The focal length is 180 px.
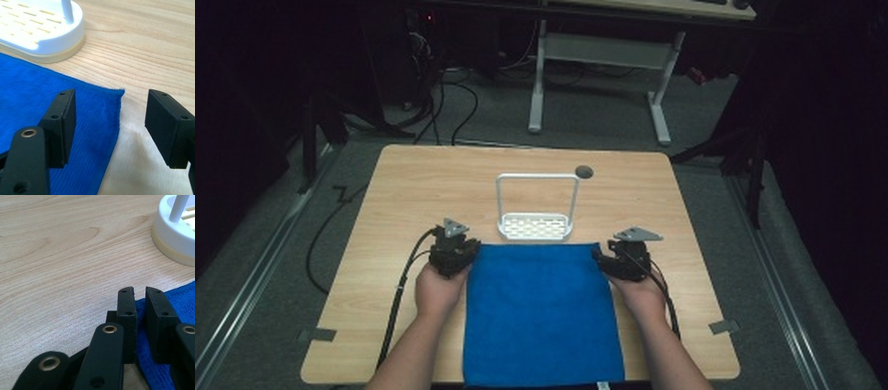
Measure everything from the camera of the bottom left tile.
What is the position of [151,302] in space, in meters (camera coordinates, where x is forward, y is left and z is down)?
(0.081, -0.026, 0.005)

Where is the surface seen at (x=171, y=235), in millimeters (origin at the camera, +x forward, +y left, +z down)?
(122, -54, -41)

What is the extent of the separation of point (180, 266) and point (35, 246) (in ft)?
0.376

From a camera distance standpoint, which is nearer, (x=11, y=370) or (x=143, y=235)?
(x=11, y=370)

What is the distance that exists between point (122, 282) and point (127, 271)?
0.034 ft

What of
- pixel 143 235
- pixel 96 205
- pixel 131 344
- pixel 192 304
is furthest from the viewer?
pixel 96 205

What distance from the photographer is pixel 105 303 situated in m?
0.117

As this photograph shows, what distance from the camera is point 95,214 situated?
16.6 cm

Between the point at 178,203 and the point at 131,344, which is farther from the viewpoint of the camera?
the point at 178,203

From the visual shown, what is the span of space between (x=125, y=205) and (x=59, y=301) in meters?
0.120

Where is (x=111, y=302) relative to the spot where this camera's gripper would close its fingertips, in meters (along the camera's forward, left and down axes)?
(0.006, 0.016, -0.001)

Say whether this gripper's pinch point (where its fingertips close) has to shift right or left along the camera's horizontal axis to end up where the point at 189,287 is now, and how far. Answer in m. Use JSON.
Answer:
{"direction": "right", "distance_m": 0.039}

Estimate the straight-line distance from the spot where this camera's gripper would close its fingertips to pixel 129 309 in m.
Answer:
0.036

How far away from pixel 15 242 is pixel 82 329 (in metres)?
0.091

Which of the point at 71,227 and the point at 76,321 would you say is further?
the point at 71,227

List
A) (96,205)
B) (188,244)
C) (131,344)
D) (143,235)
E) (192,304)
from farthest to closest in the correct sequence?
(96,205) → (143,235) → (188,244) → (192,304) → (131,344)

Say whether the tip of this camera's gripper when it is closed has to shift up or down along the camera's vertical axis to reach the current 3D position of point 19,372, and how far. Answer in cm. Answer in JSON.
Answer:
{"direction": "down", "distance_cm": 3.4}

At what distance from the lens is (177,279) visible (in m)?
0.126

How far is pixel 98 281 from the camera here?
126 mm

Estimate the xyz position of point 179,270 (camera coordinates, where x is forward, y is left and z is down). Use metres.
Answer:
(0.130, -0.064, -0.017)

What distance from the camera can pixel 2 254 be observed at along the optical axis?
0.464 ft

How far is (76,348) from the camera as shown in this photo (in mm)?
103

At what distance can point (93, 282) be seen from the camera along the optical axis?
12.6 cm

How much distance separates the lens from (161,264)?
133mm

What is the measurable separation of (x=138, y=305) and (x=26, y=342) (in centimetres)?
6.6

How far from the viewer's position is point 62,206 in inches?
6.77

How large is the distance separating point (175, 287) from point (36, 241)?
0.114 meters
